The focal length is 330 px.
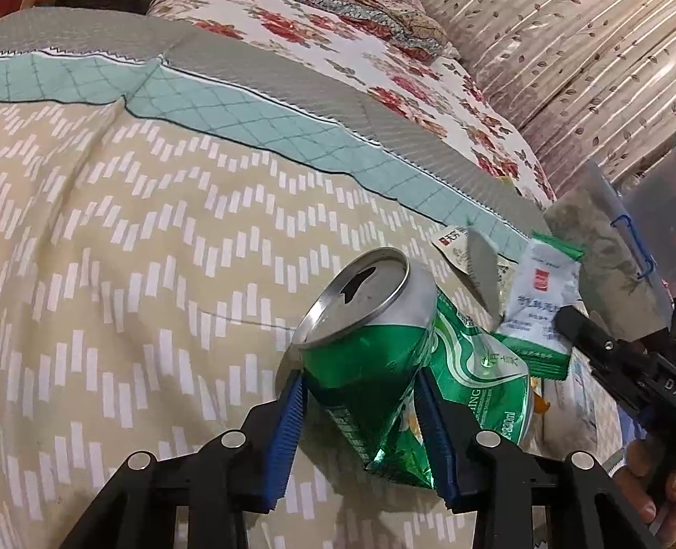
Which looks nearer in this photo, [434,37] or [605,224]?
[605,224]

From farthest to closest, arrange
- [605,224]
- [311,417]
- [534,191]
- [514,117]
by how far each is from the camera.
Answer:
[514,117] → [534,191] → [605,224] → [311,417]

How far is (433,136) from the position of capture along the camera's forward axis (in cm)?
47.1

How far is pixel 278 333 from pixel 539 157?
5.101 feet

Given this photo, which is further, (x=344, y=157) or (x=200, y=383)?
(x=344, y=157)

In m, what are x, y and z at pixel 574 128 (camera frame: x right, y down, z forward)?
(1.027, -0.682, 1.055)

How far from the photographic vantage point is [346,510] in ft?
0.37

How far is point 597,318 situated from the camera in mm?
550

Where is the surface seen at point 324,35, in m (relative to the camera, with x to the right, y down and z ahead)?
(-0.054, -0.717, 0.777)

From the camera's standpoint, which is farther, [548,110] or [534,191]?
[548,110]

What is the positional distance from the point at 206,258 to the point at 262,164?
85mm

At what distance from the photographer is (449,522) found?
13.1 centimetres

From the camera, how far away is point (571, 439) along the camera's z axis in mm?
193

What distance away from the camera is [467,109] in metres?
1.11

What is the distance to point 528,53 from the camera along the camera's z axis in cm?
112.8

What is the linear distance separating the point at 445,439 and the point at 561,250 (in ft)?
0.54

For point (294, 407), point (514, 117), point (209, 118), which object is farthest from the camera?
point (514, 117)

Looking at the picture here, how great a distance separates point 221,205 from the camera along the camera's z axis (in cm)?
16.5

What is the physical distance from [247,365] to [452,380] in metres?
0.08

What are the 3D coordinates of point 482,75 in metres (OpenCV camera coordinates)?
(0.742, -1.087, 1.380)

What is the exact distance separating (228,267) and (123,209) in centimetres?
6.2

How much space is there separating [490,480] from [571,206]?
828 mm

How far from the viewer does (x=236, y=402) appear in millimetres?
118
